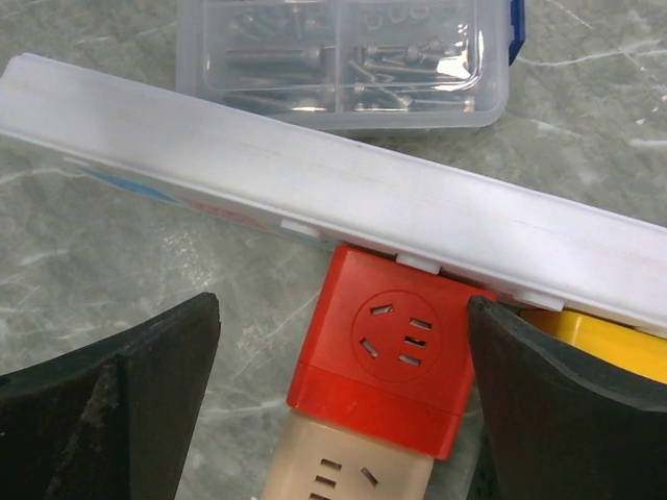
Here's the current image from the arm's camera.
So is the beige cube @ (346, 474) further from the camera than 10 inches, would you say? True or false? false
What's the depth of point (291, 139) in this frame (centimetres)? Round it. 14 centimetres
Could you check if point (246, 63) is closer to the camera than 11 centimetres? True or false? false
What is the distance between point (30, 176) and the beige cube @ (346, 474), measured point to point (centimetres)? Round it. 22 centimetres
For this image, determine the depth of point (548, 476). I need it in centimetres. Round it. 8 centimetres
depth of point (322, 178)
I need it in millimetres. 143 millimetres
